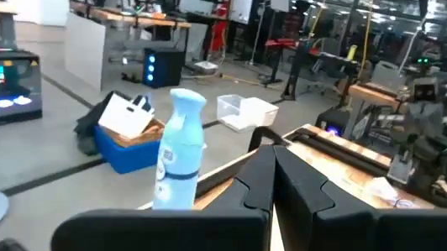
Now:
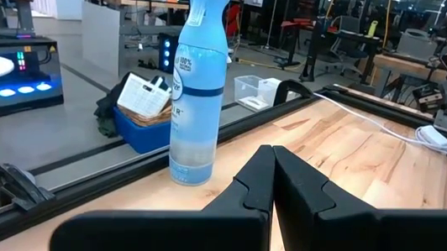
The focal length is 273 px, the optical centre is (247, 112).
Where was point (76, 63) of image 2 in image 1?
[57, 74]
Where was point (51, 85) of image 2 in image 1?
[30, 99]
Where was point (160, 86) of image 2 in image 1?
[143, 107]
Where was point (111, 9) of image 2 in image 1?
[96, 23]
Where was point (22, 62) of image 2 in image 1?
[1, 76]
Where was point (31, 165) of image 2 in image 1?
[5, 185]
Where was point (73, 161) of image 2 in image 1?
[50, 181]
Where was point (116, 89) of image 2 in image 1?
[98, 108]
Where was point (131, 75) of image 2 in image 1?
[114, 95]
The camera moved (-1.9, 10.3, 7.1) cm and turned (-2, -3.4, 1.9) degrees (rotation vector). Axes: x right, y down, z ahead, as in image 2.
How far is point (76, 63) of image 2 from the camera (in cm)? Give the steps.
Match in image 1: (57, 74)
Lens distortion: small
With the camera's turn undone = (57, 74) rotated by (2, 3.4, -1.9) degrees = (78, 72)
Parallax in y = 72 - 63 = 9 px, too small to triangulate
Estimated depth ≈ 370.3 cm
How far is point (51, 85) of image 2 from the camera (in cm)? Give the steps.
Match in image 1: (30, 99)
Lens distortion: small
With the camera's turn undone = (30, 99) rotated by (2, 3.4, -1.9) degrees = (54, 97)
Parallax in y = 97 - 85 = 12 px
Pixels from centre = 97 - 112 = -15 px
Depth = (focal length · move down - pixels from centre · move ahead) / parallax = (273 · 10.3 - (-15) · 7.1) / 12 = (2811.9 - (-106.5)) / 12 = 2918.4 / 12 = 243.2 cm
